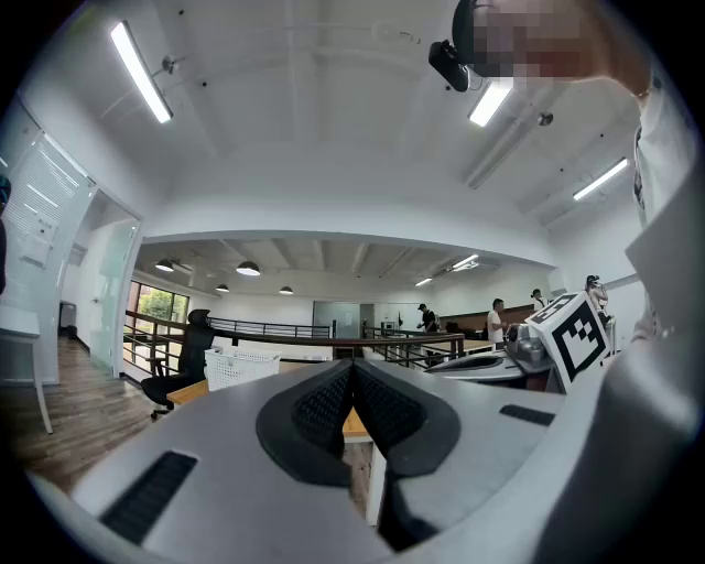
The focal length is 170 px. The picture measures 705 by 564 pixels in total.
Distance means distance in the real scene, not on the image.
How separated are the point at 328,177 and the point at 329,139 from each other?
0.811 metres

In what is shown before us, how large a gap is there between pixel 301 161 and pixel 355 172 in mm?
850

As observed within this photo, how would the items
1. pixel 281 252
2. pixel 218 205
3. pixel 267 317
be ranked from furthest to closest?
pixel 267 317 → pixel 281 252 → pixel 218 205

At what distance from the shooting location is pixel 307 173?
2116 mm

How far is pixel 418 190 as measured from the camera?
2259mm

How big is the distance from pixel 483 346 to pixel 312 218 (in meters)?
3.287

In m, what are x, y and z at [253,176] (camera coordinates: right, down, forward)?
(-1.435, -1.532, 2.033)

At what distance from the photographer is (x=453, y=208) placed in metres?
2.256

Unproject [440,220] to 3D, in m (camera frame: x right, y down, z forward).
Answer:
(1.272, -0.845, 2.140)

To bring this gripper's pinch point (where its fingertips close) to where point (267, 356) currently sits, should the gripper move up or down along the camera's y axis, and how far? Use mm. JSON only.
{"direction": "down", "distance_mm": 405}

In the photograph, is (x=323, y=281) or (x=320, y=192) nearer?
(x=320, y=192)

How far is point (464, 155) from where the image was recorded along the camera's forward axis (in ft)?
6.812

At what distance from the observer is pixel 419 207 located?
2.159 metres

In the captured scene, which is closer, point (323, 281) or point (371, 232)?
point (371, 232)

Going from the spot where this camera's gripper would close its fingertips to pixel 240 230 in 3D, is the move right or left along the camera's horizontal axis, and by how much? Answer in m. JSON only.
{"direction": "left", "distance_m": 1.353}

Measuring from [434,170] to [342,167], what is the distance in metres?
1.641

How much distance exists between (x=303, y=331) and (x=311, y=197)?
21.188ft

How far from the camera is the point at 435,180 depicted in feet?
7.800

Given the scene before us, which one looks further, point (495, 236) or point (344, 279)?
point (344, 279)

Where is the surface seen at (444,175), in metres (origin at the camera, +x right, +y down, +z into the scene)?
(1.656, -1.850, 2.441)

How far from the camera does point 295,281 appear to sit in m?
7.471

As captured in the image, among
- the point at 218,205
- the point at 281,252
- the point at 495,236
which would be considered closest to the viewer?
the point at 218,205

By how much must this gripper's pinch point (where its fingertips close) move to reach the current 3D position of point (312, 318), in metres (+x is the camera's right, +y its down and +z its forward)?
(-1.760, 1.719, 7.236)

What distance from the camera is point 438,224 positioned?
2.121m

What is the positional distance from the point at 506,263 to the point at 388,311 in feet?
16.024

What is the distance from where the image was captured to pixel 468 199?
2375mm

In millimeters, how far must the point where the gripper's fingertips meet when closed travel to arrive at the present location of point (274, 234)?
2100
